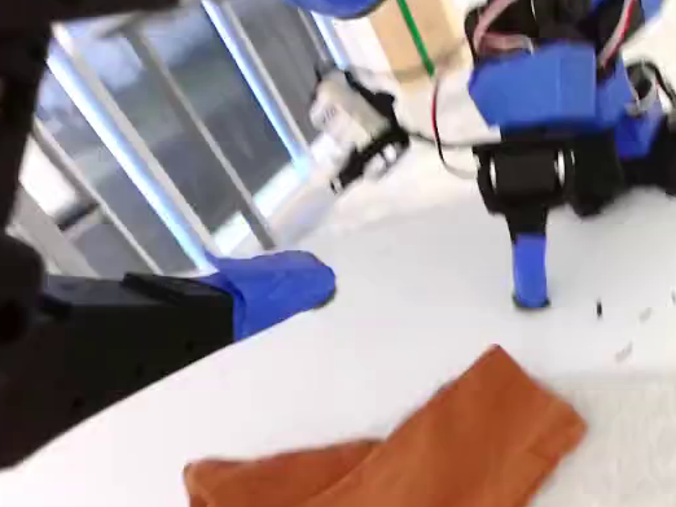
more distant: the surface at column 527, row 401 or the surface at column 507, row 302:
surface at column 507, row 302
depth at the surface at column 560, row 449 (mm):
272
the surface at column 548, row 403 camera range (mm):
291
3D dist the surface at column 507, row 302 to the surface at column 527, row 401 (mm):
109
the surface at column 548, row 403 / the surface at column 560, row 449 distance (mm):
25
